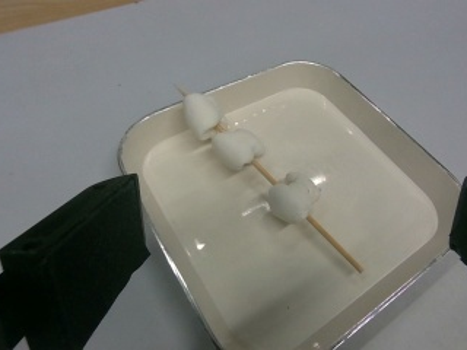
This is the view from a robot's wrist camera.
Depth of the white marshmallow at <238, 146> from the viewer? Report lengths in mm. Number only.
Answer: 174
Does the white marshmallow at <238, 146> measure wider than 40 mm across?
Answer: No.
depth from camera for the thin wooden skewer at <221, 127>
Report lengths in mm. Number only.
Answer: 184
